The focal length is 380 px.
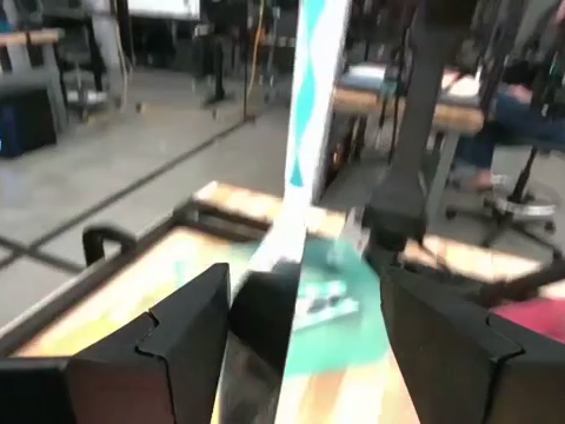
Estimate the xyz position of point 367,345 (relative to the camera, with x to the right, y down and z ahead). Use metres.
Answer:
(0.103, 0.163, 0.465)

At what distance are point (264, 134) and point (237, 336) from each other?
3.630 meters

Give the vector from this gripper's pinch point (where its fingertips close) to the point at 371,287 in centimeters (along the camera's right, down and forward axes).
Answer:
(11.8, 8.7, 43.2)

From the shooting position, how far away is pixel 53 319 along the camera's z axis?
0.467 meters

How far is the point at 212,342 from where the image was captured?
0.086 metres

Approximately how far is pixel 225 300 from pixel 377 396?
386 mm

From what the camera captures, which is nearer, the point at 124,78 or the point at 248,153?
the point at 248,153

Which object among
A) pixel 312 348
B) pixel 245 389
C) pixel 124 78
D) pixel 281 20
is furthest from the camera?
pixel 124 78

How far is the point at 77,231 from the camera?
6.762ft

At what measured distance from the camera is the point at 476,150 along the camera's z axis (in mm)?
2215

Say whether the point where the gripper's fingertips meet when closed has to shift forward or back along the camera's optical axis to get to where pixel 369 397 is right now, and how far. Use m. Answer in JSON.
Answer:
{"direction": "forward", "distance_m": 0.303}

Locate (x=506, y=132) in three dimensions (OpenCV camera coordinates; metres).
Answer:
(1.186, -0.421, 2.045)

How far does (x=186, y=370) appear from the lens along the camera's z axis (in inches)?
2.67

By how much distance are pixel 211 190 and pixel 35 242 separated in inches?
63.80

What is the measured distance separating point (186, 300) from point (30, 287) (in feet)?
6.377

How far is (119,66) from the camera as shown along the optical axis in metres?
4.751

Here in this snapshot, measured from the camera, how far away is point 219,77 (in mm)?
4417

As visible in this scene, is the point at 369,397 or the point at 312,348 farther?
the point at 312,348

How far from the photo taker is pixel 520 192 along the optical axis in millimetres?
2372

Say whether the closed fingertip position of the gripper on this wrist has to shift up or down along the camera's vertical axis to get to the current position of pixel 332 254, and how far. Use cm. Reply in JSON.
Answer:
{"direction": "down", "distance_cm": 4.6}

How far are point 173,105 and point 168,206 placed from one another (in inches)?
92.07

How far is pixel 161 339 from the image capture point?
6.3 centimetres

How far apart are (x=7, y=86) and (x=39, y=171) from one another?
2.378 feet

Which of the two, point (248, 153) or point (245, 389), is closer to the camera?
point (245, 389)

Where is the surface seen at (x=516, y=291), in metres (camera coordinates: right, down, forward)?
(0.302, 0.103, 0.499)

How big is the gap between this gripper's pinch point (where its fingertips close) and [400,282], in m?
0.027

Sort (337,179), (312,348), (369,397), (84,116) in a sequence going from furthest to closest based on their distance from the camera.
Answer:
(84,116) > (337,179) > (312,348) > (369,397)
